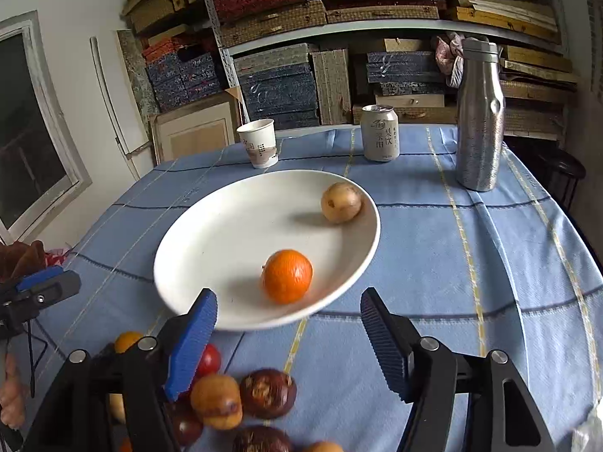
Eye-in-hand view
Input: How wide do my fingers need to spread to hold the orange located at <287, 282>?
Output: 4.2 cm
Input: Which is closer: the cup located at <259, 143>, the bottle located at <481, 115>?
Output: The bottle
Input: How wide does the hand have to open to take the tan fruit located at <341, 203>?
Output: 5.1 cm
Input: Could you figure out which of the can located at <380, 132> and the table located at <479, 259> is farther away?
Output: The can
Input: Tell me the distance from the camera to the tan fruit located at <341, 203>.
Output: 27.6 cm
